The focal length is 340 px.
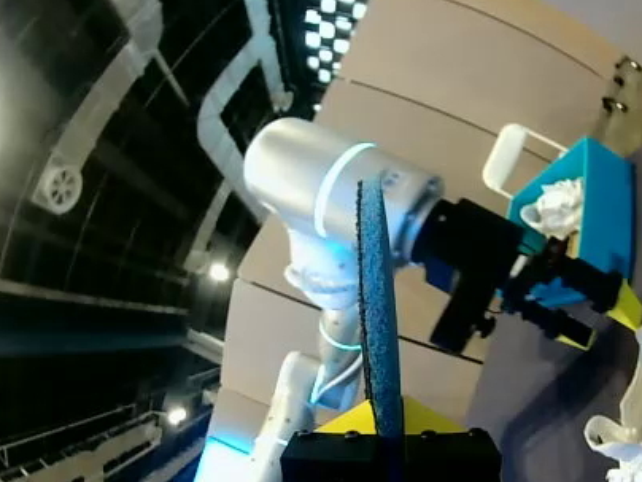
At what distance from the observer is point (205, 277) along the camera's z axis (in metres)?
6.041

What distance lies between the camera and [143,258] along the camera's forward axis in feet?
15.911

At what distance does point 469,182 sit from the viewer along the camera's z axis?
1.934 metres

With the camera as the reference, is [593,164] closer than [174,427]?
Yes

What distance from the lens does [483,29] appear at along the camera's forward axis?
1.721m

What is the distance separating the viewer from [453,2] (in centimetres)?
172.0

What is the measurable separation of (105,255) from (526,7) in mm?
5341

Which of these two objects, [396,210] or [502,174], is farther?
[502,174]

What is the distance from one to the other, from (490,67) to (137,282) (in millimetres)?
5369

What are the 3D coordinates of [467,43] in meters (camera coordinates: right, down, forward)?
(0.877, -1.339, 1.781)

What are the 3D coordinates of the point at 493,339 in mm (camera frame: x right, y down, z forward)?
(542, 312, 929)

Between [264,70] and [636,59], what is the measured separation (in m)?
5.540

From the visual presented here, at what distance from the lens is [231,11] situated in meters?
4.213

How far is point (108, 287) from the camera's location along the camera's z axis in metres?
4.248

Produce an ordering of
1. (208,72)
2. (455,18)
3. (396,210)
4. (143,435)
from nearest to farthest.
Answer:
(396,210) → (455,18) → (208,72) → (143,435)

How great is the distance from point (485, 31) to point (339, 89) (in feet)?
3.514

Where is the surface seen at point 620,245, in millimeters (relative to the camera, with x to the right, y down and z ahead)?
(535, -7, 428)

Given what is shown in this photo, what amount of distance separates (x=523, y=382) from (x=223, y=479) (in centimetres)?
191.5

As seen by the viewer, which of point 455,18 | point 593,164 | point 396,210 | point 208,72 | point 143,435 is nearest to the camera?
point 396,210

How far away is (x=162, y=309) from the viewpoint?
562.0 cm

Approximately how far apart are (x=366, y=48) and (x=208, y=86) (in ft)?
11.870

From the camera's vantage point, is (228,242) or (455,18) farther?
(228,242)

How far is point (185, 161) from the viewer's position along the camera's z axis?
500.1cm
